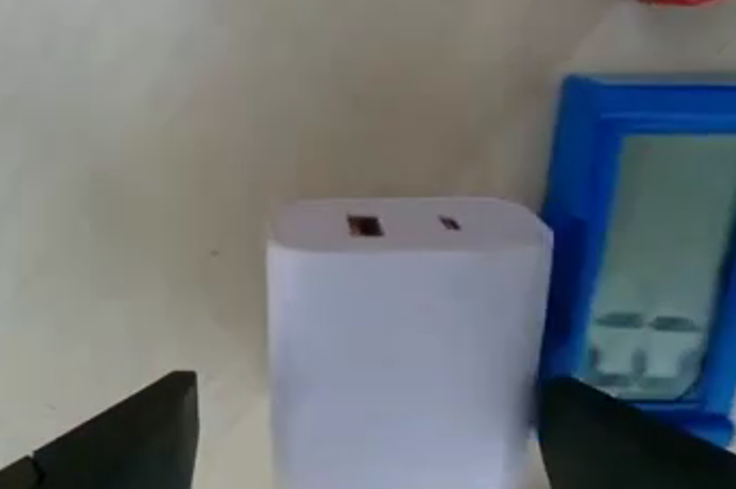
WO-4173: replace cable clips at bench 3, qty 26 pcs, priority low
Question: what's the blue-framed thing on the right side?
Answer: It looks like a small digital device with a blue case and a grey LCD-style screen.

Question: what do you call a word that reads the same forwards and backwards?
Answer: A palindrome

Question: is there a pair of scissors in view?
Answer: No, none in view.

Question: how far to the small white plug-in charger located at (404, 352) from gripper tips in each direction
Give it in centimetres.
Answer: right by 0.5, up by 1.1, back by 0.5

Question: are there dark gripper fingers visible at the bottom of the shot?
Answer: Yes, one on each side.

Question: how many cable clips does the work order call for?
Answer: It calls for 26 pcs.

